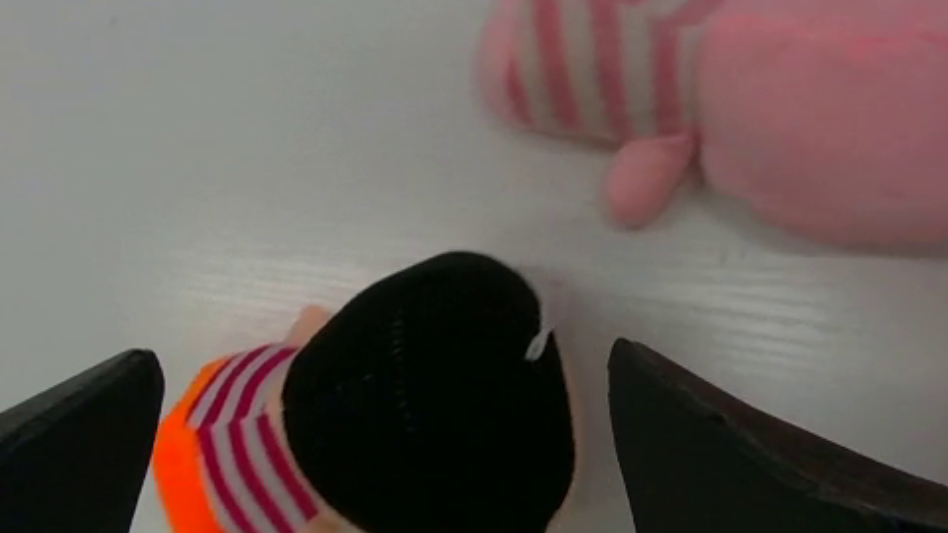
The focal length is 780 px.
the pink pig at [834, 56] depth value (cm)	22.8
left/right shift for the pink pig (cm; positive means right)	+13.1
